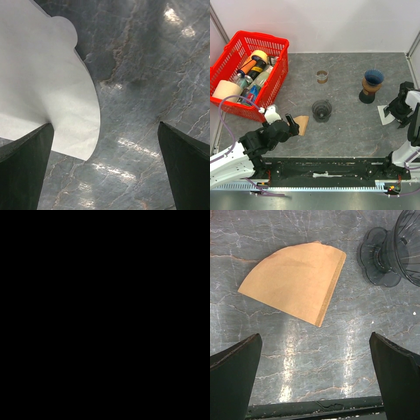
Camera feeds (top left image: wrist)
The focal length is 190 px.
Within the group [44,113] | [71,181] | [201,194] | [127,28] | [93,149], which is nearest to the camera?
[201,194]

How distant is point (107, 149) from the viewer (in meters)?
0.17

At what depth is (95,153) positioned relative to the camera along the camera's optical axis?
17.8cm

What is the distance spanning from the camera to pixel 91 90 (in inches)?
5.11

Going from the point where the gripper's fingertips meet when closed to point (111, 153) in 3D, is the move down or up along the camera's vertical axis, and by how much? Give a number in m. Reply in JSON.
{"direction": "down", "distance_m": 0.028}

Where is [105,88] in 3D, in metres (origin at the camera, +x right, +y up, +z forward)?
(0.000, 0.011, 0.131)

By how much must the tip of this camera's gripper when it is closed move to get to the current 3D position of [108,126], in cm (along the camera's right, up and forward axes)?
(0.3, 0.1, 0.5)

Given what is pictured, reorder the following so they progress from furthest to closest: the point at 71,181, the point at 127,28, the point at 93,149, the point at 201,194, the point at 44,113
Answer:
the point at 71,181
the point at 93,149
the point at 44,113
the point at 127,28
the point at 201,194

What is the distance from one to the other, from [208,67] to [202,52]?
0.01 metres

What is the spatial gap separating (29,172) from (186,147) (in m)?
0.09

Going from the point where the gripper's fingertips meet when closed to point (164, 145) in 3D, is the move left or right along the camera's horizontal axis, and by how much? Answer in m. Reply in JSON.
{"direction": "right", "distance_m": 0.042}

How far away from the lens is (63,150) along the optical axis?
166mm

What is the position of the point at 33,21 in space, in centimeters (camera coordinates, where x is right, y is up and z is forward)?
(-3.6, 4.2, 9.5)

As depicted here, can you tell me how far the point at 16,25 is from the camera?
0.10 metres

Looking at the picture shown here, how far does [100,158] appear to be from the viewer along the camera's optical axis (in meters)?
0.18

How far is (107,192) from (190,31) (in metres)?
0.20

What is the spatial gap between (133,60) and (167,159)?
0.07m

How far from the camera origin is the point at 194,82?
0.13 m

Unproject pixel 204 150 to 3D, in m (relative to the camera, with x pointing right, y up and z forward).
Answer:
(0.047, -0.022, 0.088)

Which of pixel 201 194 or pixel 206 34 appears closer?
pixel 201 194

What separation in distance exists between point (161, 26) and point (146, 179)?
17.2 cm

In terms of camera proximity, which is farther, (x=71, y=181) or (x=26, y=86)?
(x=71, y=181)

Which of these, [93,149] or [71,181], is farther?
[71,181]

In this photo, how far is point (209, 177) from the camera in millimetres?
75

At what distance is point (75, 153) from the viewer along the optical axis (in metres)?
0.17

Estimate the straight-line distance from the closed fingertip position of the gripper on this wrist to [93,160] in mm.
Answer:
52

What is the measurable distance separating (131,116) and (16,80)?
86 millimetres
